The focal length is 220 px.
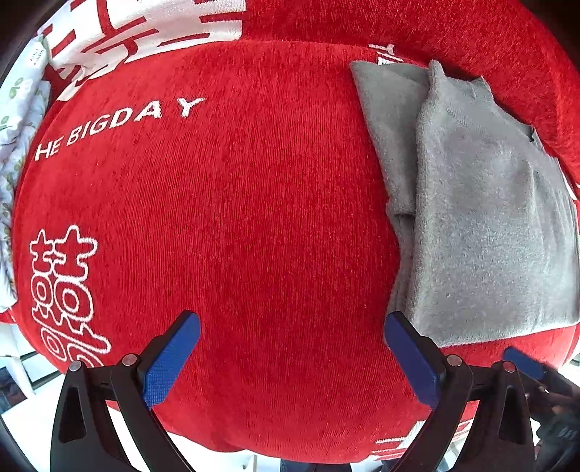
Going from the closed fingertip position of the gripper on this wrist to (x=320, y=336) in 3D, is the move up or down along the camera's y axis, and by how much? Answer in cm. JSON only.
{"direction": "down", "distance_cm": 2.8}

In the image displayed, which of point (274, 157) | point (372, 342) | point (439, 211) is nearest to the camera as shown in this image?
point (439, 211)

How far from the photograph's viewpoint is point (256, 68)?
176 millimetres

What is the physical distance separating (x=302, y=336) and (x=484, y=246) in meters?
0.159

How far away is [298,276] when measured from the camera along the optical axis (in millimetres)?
158

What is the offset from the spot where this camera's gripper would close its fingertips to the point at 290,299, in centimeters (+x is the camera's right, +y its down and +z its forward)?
(-0.1, 0.2, 2.7)

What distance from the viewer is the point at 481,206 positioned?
12.5 cm

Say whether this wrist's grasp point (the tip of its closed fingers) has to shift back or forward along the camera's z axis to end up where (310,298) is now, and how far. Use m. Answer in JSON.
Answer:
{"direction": "forward", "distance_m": 0.024}

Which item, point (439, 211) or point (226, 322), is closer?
point (439, 211)

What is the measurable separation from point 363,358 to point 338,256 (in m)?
0.079

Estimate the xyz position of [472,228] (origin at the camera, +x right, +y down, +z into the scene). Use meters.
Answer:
(0.135, -0.014, 0.127)

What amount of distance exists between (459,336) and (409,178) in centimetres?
12.8

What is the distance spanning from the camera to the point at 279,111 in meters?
0.177

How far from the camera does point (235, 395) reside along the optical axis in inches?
6.34

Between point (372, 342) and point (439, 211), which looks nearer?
point (439, 211)

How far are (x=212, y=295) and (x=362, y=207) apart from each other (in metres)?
0.129

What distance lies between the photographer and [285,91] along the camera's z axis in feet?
0.587

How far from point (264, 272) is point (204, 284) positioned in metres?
0.048

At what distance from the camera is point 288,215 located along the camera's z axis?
163 millimetres

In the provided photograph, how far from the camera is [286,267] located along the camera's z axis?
160 mm

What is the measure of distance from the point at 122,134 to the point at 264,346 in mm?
240

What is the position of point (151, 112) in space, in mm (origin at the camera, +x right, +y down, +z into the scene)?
(-139, -134, 159)

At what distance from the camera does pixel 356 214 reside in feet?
0.507

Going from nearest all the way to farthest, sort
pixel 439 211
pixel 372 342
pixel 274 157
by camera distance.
pixel 439 211
pixel 372 342
pixel 274 157

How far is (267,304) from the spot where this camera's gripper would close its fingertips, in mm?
34

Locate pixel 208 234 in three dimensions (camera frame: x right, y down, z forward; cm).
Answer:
(-6.4, -1.0, 16.3)

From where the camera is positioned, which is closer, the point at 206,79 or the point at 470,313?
the point at 470,313
